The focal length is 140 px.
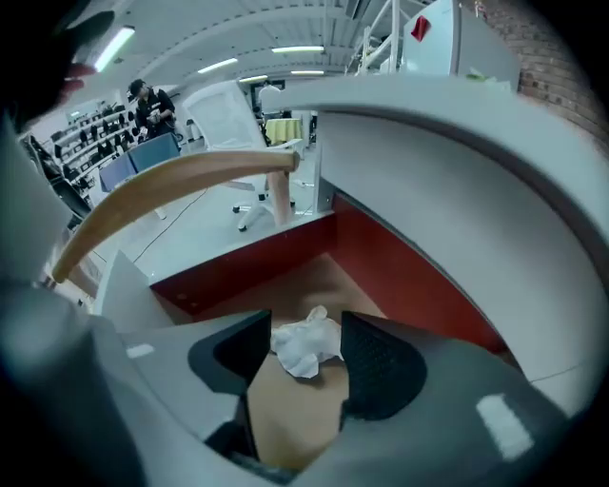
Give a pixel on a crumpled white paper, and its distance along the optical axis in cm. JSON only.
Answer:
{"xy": [304, 343], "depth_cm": 15.4}

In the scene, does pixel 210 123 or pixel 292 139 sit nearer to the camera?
pixel 210 123

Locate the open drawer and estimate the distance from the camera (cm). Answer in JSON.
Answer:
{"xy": [237, 266], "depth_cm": 17.7}

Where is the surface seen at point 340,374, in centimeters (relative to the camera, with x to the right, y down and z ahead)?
(4.1, 16.8, 14.2)

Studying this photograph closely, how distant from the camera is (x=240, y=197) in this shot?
1.32 metres

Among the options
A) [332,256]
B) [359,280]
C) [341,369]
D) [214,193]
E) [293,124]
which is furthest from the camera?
[293,124]

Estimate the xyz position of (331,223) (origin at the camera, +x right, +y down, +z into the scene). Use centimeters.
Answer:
(3.8, -3.0, 22.8)

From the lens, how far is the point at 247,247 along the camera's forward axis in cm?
16.8

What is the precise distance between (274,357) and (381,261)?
0.620ft

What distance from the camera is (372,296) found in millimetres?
212

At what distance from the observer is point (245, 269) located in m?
0.19

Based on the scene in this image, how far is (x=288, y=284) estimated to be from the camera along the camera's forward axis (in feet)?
0.77

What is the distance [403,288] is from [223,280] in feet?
0.78

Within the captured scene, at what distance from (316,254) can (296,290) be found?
7.6 cm

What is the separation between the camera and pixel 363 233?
18.4 cm

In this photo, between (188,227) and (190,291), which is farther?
(188,227)

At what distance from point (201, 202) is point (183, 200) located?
321 mm

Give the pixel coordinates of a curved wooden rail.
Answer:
(172, 185)

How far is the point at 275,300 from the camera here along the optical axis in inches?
8.54

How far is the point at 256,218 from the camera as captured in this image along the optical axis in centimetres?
109.7
